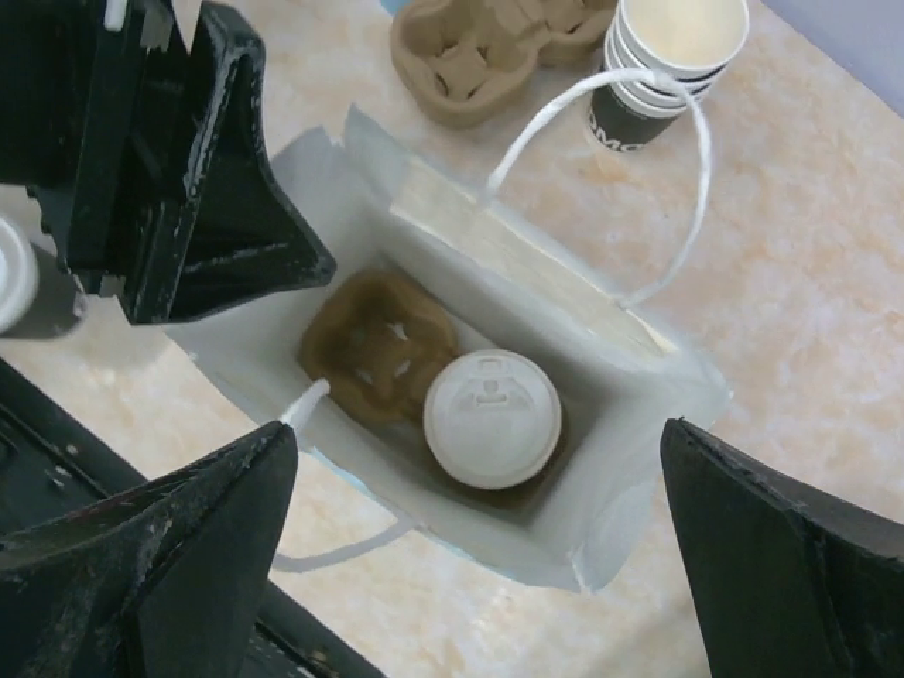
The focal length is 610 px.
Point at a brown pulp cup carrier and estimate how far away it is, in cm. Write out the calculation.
Position in the image: (471, 45)
Edge pixels: (393, 63), (577, 63)
Apparent size = 577 − 393 = 184 px
Actual size ≈ 15.8 cm
Distance from the camera = focal length × actual size / apparent size = 610 × 15.8 / 184 = 52.4 cm
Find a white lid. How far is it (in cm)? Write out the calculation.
Position in the image: (492, 408)
Edge pixels: (424, 419), (561, 419)
Apparent size = 561 − 424 = 137 px
Actual size ≈ 8.8 cm
Distance from the camera = focal length × actual size / apparent size = 610 × 8.8 / 137 = 39.2 cm
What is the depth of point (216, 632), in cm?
10.4
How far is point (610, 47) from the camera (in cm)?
44.9
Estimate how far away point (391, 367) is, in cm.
48.3
